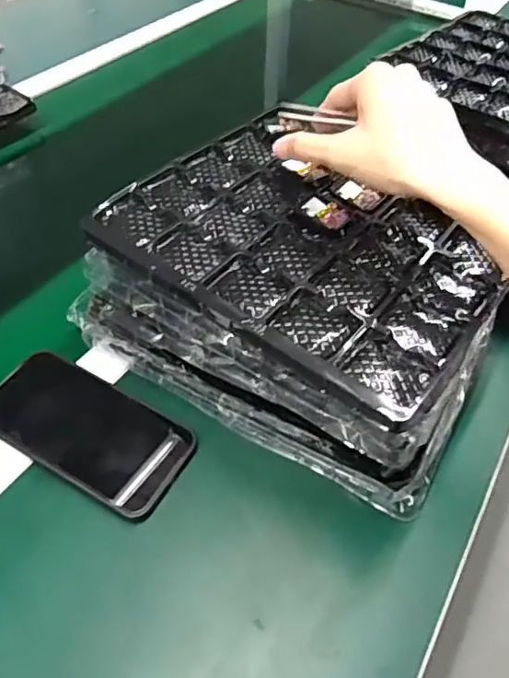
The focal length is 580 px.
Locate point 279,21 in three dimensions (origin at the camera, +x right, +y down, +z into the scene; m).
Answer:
(0.057, -0.739, 1.286)

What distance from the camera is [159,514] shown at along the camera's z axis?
0.430m

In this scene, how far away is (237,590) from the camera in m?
0.401

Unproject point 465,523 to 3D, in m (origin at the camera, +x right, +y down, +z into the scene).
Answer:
(0.153, 0.132, 0.434)

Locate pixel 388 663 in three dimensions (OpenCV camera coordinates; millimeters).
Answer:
(84, 198, 382)

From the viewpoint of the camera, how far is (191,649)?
38.0cm

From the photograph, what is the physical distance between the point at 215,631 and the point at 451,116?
38.2cm

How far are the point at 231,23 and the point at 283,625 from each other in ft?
4.280

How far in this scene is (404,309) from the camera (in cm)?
41.1

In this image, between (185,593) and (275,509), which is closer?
(185,593)

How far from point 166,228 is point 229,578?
0.253 metres

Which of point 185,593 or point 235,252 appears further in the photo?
point 235,252

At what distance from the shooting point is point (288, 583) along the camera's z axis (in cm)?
40.7

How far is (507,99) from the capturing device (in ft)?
2.097

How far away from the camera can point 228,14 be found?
1.288 metres

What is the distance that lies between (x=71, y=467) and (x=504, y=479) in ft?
3.396

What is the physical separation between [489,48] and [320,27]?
59.6 cm

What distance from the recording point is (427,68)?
2.279 ft

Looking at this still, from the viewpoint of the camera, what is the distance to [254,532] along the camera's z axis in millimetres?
427

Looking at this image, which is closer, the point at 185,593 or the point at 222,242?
the point at 185,593

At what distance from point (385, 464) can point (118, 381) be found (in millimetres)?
230
